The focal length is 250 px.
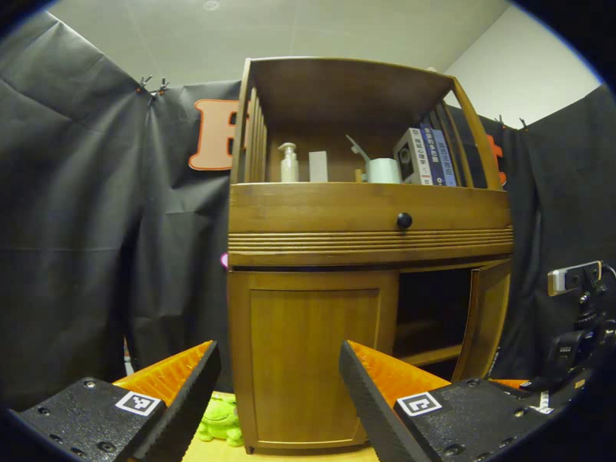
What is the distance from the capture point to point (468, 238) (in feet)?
1.250

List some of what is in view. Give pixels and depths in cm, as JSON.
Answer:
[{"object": "shoe cabinet", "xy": [367, 216], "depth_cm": 37.9}]

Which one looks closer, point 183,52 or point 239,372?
point 239,372

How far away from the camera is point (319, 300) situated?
37.0 cm

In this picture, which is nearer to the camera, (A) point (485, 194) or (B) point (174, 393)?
(B) point (174, 393)

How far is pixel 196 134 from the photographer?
73.1cm

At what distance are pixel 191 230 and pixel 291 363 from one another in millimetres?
553

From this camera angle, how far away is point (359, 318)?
1.214 feet

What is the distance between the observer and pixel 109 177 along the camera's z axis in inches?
18.62

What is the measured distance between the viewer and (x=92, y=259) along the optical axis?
1.308 ft

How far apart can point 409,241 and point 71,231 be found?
668mm

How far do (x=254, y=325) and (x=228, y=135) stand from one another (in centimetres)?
69.6

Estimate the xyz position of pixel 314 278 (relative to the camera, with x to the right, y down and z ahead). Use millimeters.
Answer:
(11, 81, 370)

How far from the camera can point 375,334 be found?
37.0 cm

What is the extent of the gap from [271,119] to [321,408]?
0.910 m

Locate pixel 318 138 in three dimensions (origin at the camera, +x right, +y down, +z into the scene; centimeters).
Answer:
(3.8, -34.2, 75.5)

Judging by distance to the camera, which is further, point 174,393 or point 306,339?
point 306,339

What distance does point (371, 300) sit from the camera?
1.227ft
